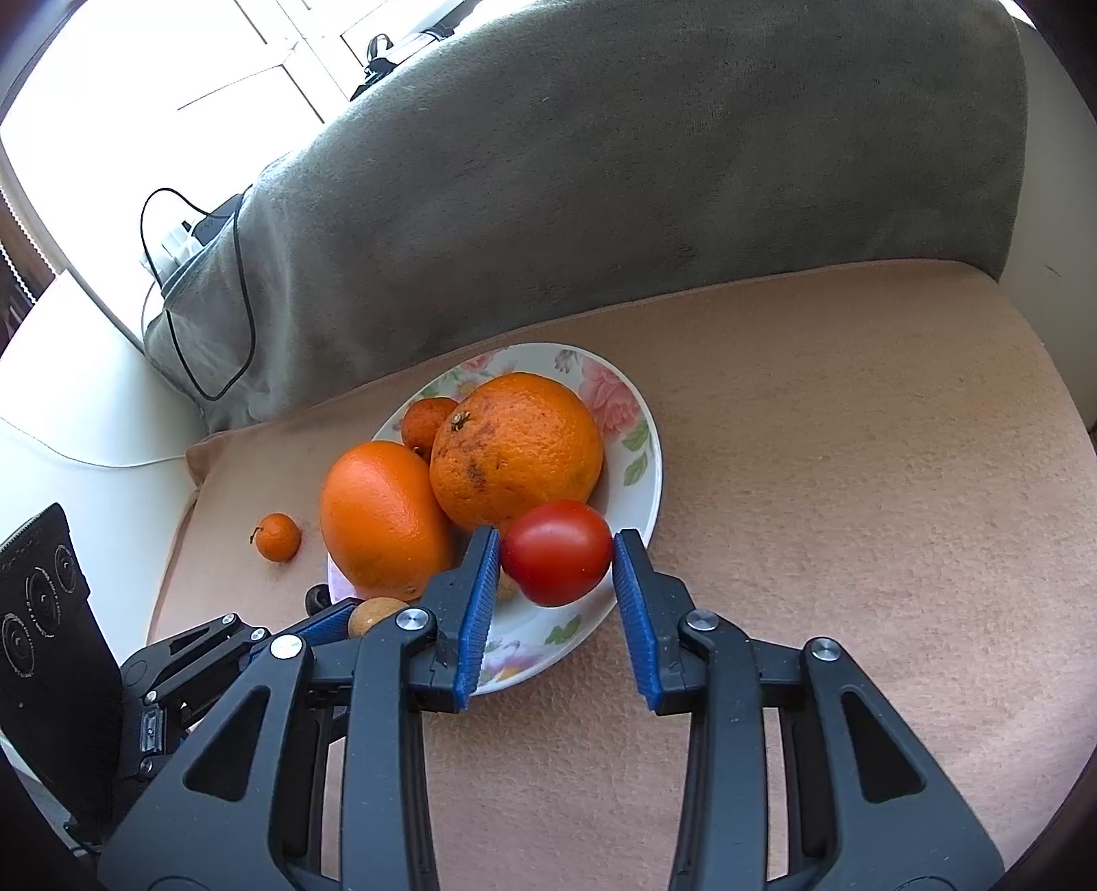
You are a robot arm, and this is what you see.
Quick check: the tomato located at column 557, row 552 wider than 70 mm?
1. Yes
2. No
2.

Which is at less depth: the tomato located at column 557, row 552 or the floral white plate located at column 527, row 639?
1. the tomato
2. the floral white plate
1.

